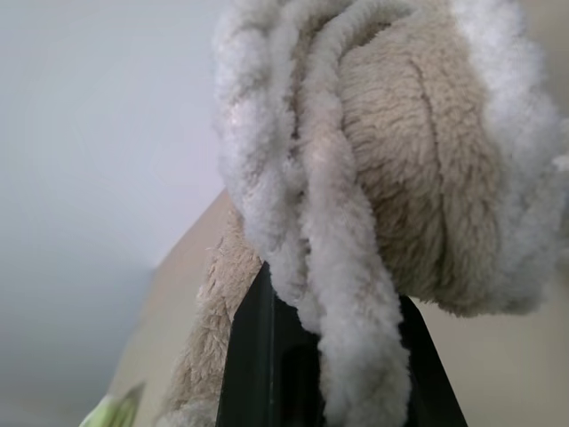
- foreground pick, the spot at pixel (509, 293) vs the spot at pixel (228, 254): the spot at pixel (509, 293)
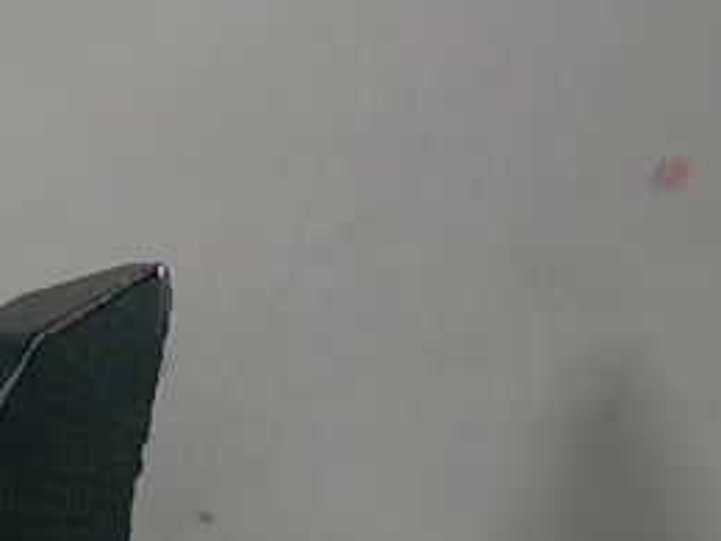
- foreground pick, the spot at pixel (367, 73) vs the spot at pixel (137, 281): the spot at pixel (137, 281)
